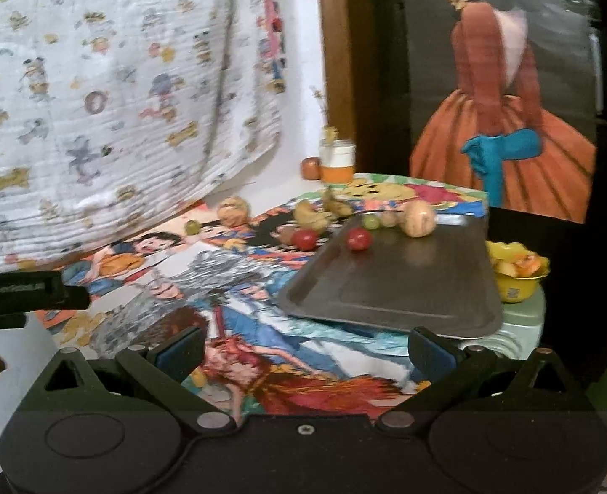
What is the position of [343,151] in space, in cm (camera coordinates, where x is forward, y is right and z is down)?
(70.6, 9.2, -22.1)

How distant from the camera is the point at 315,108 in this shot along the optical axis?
2.638 feet

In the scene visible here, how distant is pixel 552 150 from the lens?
26.13 inches

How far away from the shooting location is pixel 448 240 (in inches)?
15.69

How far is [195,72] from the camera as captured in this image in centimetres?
47.0

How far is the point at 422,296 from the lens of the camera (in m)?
0.293

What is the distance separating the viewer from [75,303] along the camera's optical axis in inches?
6.46

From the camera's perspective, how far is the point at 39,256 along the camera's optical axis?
12.88 inches

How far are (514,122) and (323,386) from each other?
2.945 feet

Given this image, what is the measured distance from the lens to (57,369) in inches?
2.41

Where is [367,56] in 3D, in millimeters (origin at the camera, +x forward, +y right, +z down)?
(776, 182, -550)

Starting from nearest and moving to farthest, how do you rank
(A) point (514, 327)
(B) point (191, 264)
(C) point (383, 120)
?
(B) point (191, 264)
(A) point (514, 327)
(C) point (383, 120)

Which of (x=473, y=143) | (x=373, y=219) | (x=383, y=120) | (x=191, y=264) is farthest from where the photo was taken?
(x=383, y=120)

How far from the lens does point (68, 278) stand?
1.145 feet

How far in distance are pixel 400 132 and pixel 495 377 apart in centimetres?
96.2

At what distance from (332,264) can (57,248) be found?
0.387 metres

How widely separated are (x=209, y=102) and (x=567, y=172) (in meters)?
0.951

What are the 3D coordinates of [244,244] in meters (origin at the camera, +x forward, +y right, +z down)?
(0.435, -0.082, -0.003)

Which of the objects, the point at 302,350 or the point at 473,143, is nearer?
the point at 302,350

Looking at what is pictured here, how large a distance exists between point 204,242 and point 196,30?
0.384m

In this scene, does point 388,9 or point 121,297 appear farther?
point 388,9

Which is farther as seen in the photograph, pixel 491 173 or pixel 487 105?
pixel 491 173

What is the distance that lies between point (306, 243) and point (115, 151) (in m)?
0.315
